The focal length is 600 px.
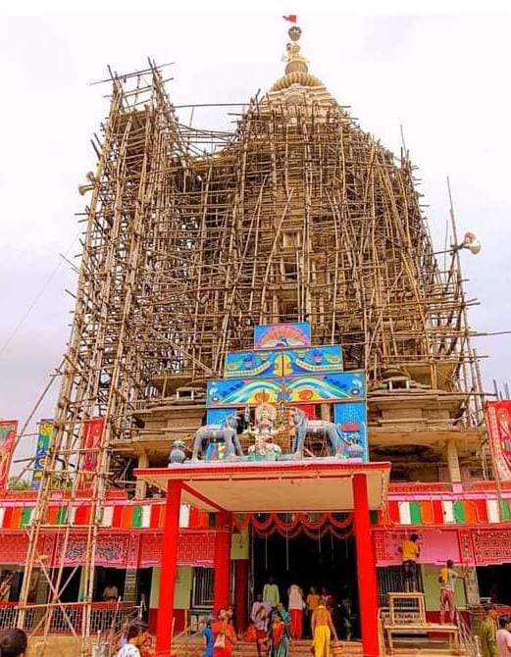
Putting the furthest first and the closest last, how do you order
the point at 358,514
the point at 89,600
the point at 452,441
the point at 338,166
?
1. the point at 338,166
2. the point at 452,441
3. the point at 89,600
4. the point at 358,514

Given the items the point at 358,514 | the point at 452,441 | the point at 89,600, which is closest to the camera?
the point at 358,514

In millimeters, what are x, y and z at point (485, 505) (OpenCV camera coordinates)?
(5931, 4575, 15438)

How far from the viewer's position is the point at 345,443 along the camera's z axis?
12016 millimetres

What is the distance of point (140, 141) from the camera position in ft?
76.7

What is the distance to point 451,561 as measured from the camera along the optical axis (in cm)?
1421

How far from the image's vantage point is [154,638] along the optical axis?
14312 mm

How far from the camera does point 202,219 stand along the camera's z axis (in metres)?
25.2

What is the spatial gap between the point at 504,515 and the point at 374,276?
389 inches

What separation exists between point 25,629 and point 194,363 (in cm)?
980

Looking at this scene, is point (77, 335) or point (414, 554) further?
point (77, 335)

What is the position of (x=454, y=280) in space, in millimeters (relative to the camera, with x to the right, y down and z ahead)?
(7264, -1736, 21797)

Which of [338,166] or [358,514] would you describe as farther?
[338,166]

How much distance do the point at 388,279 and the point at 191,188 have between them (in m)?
9.88

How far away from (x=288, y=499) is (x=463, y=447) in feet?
24.8

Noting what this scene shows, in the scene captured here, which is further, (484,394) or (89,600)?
(484,394)

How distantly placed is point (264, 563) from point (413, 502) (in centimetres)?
574

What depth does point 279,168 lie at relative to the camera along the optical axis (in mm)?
26000

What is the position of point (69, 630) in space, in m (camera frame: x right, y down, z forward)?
(-4.48, 7.25, 14.36)

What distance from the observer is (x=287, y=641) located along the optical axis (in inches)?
459

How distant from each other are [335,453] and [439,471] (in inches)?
385

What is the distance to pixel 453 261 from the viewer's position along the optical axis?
70.2 feet

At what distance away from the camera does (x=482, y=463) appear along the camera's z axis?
67.1ft
